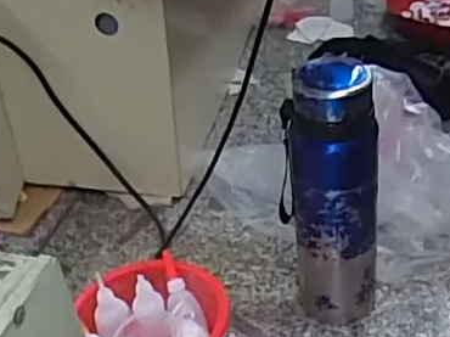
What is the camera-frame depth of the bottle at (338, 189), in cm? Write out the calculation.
Edge pixels: (331, 56), (331, 323)
Physical span across the view ~ 25.8 cm
Apparent span = 323 - 56 = 267 px
Focal length ~ 740 px
Distance from the camera = focal length * physical span / apparent span = 740 * 25.8 / 267 = 71.5 cm
